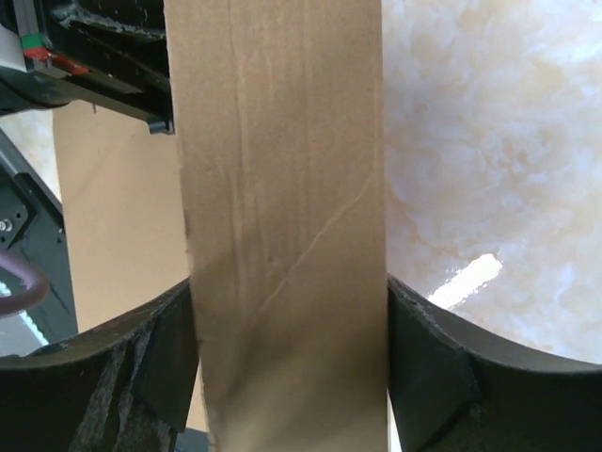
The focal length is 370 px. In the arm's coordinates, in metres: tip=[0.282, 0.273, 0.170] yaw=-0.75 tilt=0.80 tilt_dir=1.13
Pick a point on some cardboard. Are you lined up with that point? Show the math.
Cardboard: at (277, 79)
Going straight down, the gripper lands at: (291, 279)
Offset right in the image ≈ 0.007 m (measured in the arm's xy plane; from this camera angle, the point appears left of the landing spot)
Offset up in the image ≈ 0.068 m
Image right, in the arm's axes = (cos(yaw), sin(yaw)) = (cos(-0.75), sin(-0.75)) = (0.732, -0.682)
Image up, in the arm's axes = (-sin(yaw), cos(yaw)) = (0.682, 0.732)
Move = offset right × image right + offset up × image up = 0.007 × (0.732, -0.682) + 0.068 × (0.682, 0.732) = (0.052, 0.045) m
Target = tip + move = (0.282, 0.273) + (0.052, 0.045) = (0.334, 0.318) m
Length of the move = √(0.052² + 0.045²) = 0.069 m
Lined up (within 0.02 m)? 0.069 ≥ 0.02, so no
